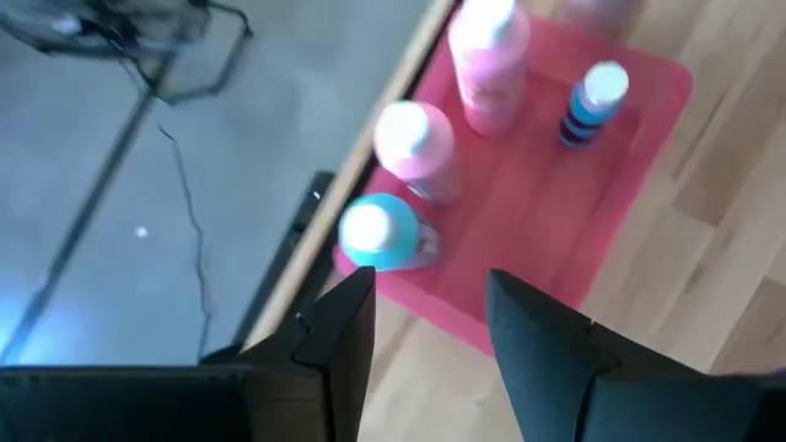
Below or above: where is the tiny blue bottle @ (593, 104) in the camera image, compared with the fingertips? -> The tiny blue bottle @ (593, 104) appears above the fingertips in the camera image.
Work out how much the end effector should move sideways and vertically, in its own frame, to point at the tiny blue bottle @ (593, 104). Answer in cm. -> It's 12.3 centimetres right and 4.0 centimetres up in the gripper's frame.
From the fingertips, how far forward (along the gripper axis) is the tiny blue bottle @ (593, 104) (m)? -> 0.182 metres or so.
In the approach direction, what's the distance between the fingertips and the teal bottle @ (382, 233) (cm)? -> I'd say 11.1 centimetres.
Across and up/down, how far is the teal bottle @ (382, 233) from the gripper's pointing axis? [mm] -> The sideways and vertical offset from the gripper's axis to the teal bottle @ (382, 233) is 18 millimetres left and 26 millimetres down.
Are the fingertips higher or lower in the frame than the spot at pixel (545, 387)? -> In the frame, the fingertips appear higher than the spot at pixel (545, 387).
